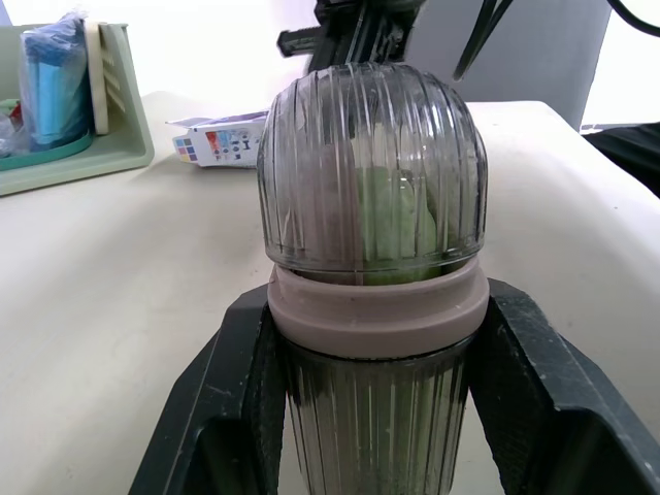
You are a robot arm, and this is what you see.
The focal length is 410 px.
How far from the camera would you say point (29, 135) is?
Approximately 16.6 inches
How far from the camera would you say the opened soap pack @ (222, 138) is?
Approximately 13.5 inches
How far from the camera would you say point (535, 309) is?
Approximately 2.7 inches
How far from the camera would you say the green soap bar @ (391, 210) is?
Approximately 2.5 inches
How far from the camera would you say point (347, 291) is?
Approximately 2.5 inches
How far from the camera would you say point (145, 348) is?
Approximately 8.0 inches
